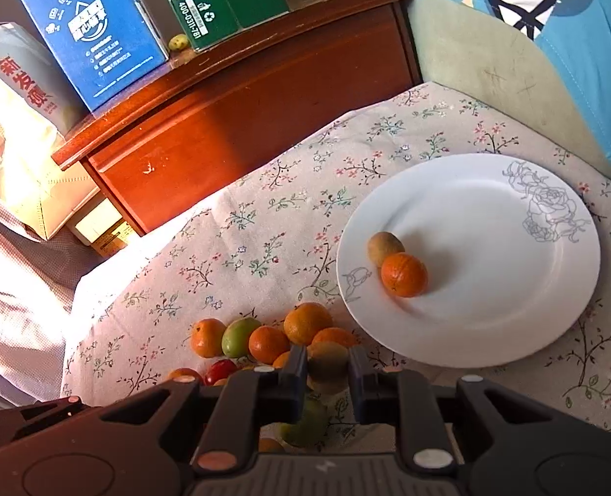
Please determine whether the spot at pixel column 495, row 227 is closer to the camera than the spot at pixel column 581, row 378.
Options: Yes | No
No
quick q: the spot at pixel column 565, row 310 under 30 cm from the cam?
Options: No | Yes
Yes
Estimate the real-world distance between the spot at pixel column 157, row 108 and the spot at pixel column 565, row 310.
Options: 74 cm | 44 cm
44 cm
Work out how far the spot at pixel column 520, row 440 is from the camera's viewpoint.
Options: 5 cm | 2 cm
5 cm
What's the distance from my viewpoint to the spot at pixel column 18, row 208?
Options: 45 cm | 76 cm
45 cm
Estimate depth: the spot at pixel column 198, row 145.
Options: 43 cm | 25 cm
43 cm
